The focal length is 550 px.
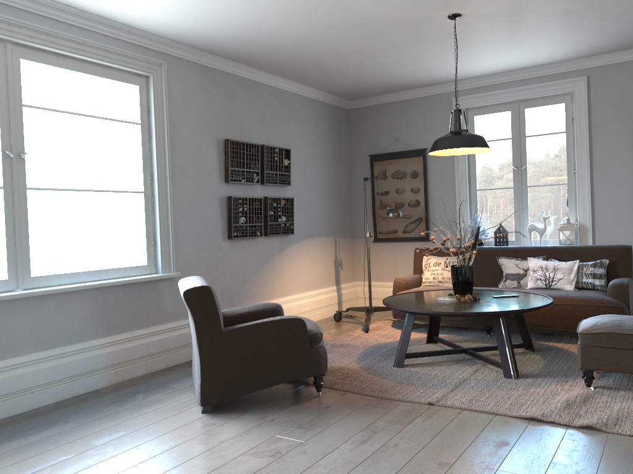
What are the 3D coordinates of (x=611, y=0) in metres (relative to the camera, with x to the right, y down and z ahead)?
(2.24, -1.77, 4.16)

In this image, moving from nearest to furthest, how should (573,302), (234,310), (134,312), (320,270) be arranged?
(234,310)
(134,312)
(573,302)
(320,270)

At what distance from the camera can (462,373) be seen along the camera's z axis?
3.97 metres

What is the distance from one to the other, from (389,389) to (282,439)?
3.32 ft

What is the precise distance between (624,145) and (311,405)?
4.28 metres

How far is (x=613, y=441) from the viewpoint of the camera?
2702 millimetres

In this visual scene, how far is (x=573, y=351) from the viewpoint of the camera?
4.46 meters

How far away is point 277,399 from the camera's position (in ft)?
11.7

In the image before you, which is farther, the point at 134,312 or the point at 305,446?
the point at 134,312

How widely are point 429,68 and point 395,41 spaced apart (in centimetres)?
106

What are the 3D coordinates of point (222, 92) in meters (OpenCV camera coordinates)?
(-0.90, -1.35, 5.25)

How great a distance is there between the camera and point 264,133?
578cm

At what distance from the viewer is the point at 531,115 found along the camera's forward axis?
239 inches

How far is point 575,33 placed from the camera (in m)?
4.88

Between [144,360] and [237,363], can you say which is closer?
[237,363]

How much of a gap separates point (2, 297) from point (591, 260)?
16.1 feet

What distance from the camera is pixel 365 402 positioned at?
11.3ft

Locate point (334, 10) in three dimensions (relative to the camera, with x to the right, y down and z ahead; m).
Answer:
(0.13, -1.68, 4.13)

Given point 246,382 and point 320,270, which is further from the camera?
point 320,270

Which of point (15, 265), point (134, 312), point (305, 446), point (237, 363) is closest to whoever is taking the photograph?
point (305, 446)

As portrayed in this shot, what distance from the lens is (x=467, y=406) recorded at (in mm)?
3266

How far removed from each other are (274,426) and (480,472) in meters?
1.17

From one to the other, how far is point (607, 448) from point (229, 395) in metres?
2.07
